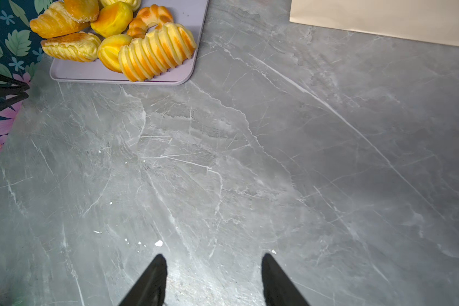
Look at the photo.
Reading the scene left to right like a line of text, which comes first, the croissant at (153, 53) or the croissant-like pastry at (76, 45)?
the croissant-like pastry
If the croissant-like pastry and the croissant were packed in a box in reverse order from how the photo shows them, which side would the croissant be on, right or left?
left
